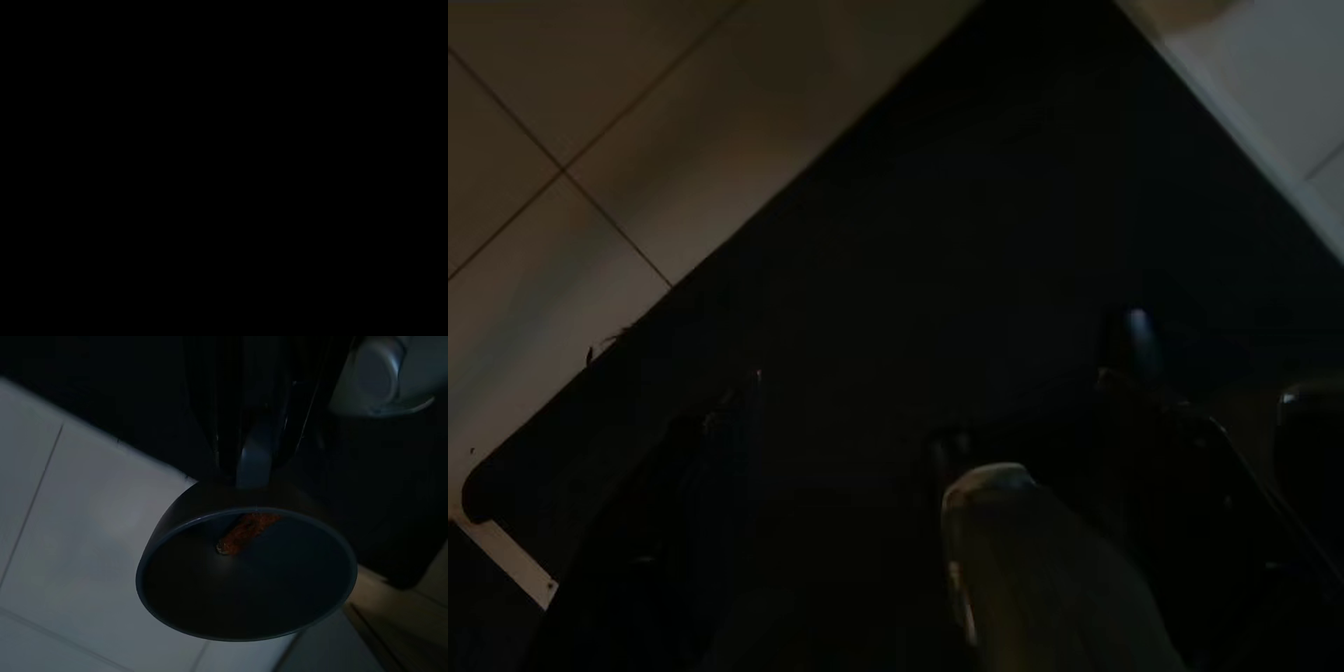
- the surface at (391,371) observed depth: 29.7cm.
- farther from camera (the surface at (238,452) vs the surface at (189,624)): The surface at (189,624).
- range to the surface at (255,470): 8.3cm.
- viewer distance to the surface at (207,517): 8.4cm.
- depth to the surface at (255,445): 7.9cm.
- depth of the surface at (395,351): 28.8cm.
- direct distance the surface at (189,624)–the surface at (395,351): 32.4cm.
